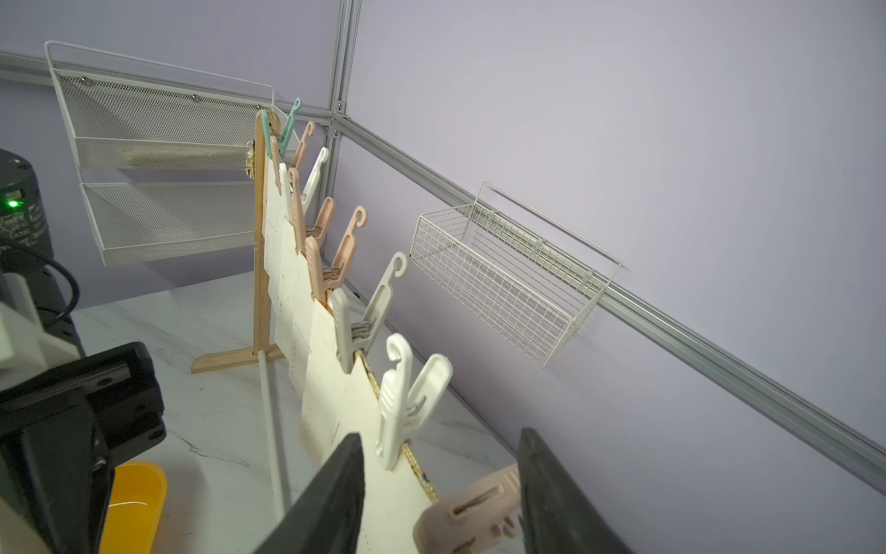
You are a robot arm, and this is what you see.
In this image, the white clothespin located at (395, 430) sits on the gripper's left.
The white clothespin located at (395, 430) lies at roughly 5 inches from the camera.
